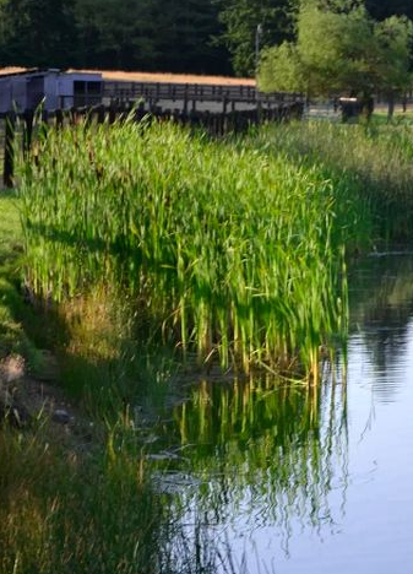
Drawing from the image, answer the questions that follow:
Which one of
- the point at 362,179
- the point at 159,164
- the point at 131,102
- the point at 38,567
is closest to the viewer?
the point at 38,567

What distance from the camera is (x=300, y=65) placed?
253 feet

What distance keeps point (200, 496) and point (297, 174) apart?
24.4 feet

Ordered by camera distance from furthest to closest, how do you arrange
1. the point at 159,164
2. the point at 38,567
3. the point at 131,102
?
the point at 131,102, the point at 159,164, the point at 38,567

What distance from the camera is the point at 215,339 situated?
17.6m

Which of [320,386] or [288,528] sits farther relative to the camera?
[320,386]

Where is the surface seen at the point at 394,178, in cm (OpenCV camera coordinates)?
(334, -193, 3178)

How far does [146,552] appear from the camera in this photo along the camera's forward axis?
9.64 metres

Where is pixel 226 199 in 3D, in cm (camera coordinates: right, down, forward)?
(19, -84, 1724)

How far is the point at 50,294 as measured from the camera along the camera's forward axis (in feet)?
55.8

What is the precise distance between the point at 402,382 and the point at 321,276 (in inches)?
94.3

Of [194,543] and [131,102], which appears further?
[131,102]

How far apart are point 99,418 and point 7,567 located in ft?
16.9

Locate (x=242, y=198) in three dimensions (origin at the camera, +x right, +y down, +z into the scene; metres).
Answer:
(0.34, -0.85, 17.19)

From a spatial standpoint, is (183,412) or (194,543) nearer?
(194,543)

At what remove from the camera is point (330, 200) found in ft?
62.0

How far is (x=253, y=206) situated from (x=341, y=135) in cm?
1664

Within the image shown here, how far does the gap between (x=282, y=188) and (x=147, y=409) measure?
156 inches

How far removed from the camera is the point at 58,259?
1710 cm

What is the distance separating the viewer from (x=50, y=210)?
17276mm

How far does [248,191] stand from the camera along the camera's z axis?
57.4 feet

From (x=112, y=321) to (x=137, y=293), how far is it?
2.61 feet

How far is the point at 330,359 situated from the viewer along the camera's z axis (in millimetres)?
17566
